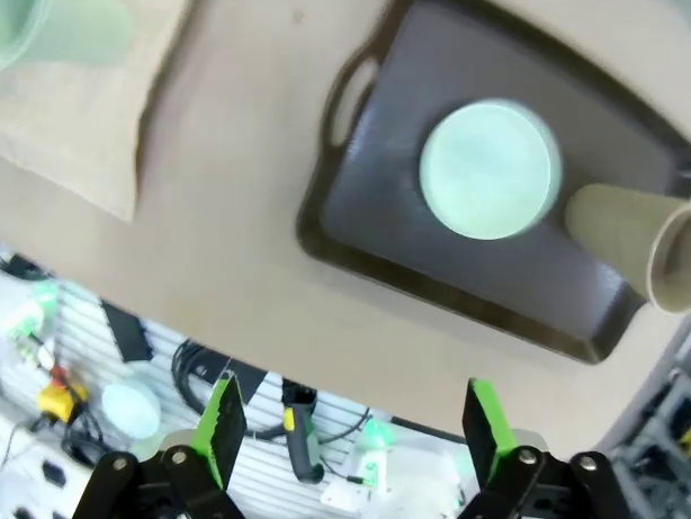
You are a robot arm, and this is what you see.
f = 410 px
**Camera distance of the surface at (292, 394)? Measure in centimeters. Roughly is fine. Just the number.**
59

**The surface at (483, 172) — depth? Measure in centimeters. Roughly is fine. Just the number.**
32

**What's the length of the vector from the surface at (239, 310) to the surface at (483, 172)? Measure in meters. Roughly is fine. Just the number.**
0.28

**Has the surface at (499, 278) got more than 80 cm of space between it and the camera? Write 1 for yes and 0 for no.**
0

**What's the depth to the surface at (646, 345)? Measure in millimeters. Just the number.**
423

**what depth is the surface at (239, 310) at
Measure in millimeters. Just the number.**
424

